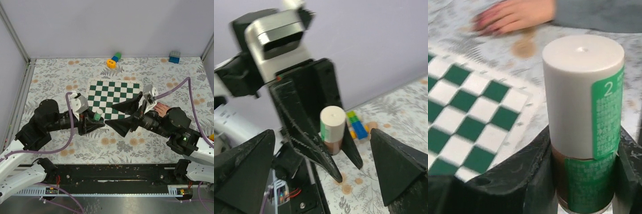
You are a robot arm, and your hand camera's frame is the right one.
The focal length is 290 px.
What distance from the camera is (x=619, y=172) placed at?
0.325 ft

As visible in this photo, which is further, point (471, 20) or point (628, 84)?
point (471, 20)

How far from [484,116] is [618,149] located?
0.396 m

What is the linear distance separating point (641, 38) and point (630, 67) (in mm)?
79

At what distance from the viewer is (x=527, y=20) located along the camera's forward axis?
543 mm

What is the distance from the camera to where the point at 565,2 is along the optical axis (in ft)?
1.796

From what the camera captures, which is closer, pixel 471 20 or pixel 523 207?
pixel 523 207

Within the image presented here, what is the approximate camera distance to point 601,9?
0.560 metres

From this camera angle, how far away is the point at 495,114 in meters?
0.485

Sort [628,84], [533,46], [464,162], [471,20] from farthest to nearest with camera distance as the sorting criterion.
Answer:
[471,20], [533,46], [628,84], [464,162]

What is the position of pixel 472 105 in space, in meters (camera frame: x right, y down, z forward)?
(-0.096, -0.003, 0.494)

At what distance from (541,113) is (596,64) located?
1.342 feet

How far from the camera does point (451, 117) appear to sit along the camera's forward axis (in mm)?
486

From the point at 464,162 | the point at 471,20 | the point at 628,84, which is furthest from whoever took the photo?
the point at 471,20

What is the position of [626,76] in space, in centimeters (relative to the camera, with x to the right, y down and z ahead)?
(16.5, -5.5, 51.2)

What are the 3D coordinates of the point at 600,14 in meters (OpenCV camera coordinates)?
(0.131, -0.184, 0.563)

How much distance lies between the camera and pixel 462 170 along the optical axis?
44.5 centimetres

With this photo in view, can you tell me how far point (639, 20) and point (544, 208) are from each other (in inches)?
21.43

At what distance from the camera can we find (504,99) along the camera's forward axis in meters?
0.497

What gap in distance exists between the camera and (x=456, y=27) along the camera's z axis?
577 millimetres

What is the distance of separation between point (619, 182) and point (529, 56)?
1.501ft

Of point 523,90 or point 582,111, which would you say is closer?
point 582,111

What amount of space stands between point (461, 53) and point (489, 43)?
0.167ft
